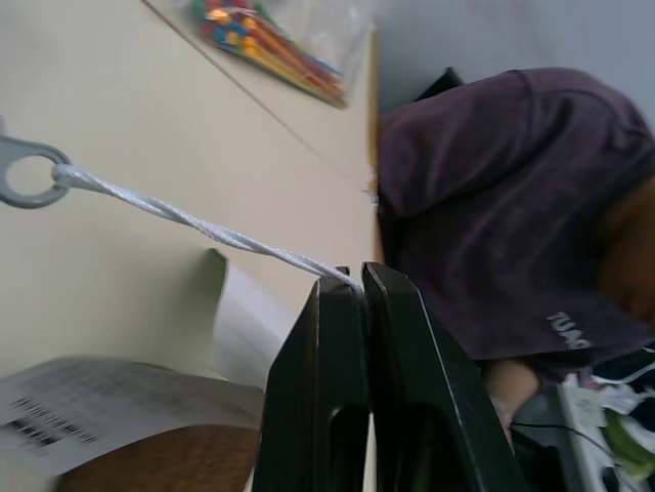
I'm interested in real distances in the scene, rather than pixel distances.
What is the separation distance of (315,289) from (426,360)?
2.6cm

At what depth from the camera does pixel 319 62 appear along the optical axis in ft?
1.29

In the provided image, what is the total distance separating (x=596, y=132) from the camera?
0.44m

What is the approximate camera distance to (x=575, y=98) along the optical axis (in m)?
0.43

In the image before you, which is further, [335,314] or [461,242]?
[461,242]

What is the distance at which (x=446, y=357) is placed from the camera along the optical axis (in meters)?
0.06

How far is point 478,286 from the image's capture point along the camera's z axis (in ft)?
1.82

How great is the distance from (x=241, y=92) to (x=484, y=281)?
399 mm

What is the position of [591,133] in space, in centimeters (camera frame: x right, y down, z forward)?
(29.7, -12.3, 44.0)

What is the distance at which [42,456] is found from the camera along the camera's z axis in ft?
0.44

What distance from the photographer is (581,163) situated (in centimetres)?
45.7

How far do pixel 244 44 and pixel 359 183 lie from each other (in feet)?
0.65

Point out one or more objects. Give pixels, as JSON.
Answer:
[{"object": "twisted white cord", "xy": [194, 222]}, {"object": "metal ring", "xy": [23, 170]}]

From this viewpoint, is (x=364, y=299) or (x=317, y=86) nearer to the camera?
(x=364, y=299)

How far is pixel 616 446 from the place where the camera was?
0.89 metres

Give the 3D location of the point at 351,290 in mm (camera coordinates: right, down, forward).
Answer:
(6, 9, 80)

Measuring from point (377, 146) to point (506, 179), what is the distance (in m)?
0.17

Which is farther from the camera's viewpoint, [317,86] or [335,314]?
[317,86]
